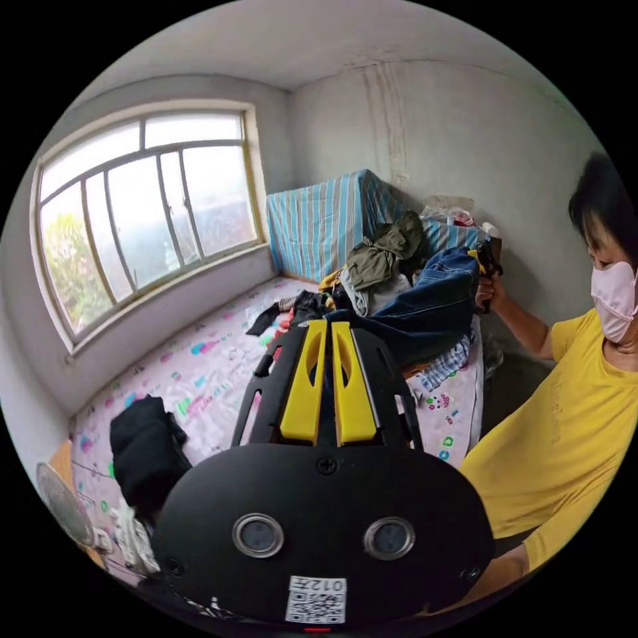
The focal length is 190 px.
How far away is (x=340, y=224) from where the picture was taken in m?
1.454

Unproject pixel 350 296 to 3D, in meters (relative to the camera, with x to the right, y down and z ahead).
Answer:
(0.187, -0.181, 1.160)

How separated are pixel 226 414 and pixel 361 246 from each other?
1.428 m

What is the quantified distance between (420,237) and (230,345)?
1598mm

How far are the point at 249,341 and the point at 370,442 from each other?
1.352m

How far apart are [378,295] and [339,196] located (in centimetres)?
94.7

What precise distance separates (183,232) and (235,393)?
167.3 centimetres

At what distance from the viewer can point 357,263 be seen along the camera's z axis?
1206mm

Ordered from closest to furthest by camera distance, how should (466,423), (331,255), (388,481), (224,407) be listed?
(388,481) < (466,423) < (224,407) < (331,255)

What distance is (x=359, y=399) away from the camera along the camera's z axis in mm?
74

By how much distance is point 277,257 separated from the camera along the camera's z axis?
7.337 ft

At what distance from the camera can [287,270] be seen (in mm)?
2241

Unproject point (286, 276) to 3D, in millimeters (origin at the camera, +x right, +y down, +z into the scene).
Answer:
(-448, -621, 2349)

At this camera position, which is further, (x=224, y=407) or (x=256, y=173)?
(x=256, y=173)

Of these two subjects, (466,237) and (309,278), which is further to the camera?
(309,278)

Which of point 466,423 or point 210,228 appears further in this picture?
point 210,228

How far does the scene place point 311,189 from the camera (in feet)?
4.773

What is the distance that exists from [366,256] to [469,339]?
2.694 feet

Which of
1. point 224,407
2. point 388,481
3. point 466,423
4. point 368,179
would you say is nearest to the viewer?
point 388,481

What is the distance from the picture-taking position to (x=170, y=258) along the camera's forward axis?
1.421 metres

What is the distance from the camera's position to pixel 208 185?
1.445 metres

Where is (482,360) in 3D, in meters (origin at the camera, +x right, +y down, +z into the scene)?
(0.932, 0.204, 0.827)

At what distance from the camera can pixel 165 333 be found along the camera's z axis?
1460mm
